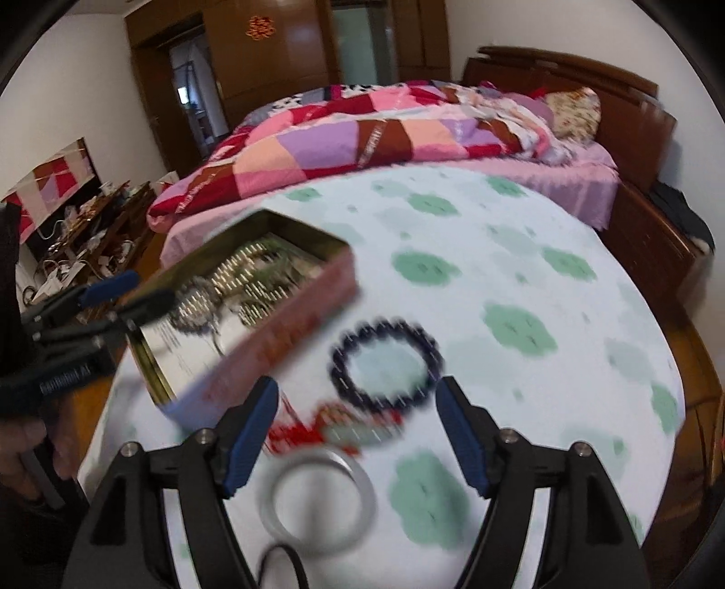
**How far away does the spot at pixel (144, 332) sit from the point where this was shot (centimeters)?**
about 22.5 centimeters

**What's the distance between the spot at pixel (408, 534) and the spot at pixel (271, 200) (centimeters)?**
about 42.8 centimeters

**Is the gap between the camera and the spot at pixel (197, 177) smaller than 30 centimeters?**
no

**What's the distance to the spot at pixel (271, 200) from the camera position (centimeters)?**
about 38.6 centimeters

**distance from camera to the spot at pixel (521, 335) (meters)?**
about 0.196 meters

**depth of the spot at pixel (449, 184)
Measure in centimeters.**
about 35.5 centimeters

